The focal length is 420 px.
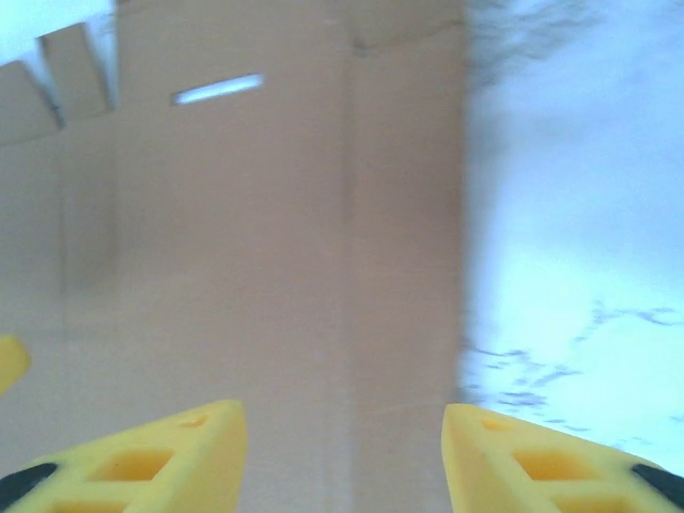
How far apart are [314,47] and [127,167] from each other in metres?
0.134

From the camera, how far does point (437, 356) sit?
15.7cm

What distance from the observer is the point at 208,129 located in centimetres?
20.9

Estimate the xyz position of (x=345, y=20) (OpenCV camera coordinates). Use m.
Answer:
(0.002, -0.097, 0.170)

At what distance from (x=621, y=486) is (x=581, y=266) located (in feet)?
0.293

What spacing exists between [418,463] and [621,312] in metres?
0.091

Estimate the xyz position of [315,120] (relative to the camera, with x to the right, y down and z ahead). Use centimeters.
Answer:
(-1.1, -6.0, 17.9)

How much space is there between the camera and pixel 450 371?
15.5 centimetres

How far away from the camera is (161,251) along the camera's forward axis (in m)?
0.230

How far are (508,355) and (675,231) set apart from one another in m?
0.062

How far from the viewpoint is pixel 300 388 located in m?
0.188

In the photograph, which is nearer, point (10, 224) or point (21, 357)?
point (21, 357)

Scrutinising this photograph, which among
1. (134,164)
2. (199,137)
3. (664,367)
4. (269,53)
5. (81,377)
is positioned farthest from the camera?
(81,377)

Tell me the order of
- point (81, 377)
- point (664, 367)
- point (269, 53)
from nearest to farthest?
point (664, 367)
point (269, 53)
point (81, 377)

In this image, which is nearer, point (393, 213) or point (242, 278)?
point (393, 213)

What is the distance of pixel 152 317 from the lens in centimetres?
23.6

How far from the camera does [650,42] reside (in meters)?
0.122

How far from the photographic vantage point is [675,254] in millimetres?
122

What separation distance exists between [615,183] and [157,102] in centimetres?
21.8

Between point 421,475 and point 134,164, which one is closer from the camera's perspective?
point 421,475

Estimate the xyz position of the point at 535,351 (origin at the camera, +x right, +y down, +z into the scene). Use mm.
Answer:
(65, 31, 141)

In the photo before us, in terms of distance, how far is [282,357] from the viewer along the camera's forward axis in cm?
19.2

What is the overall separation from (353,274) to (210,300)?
8.4 cm
